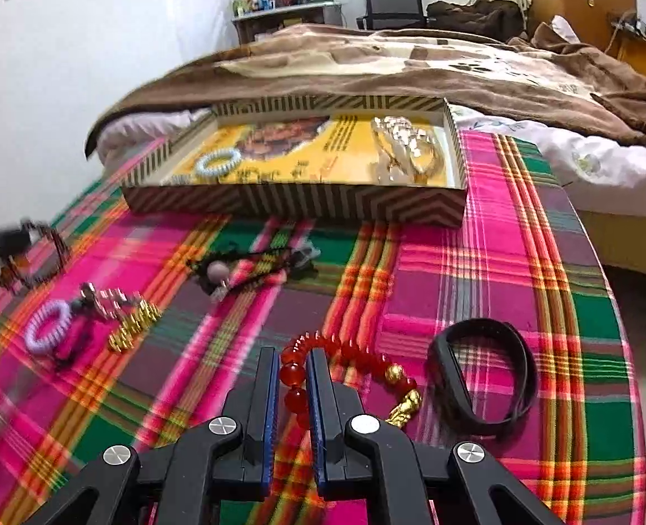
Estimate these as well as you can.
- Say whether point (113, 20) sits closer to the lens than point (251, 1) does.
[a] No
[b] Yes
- [b]
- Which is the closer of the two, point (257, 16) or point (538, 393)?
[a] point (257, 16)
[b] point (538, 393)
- [b]
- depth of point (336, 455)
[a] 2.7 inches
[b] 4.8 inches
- [a]
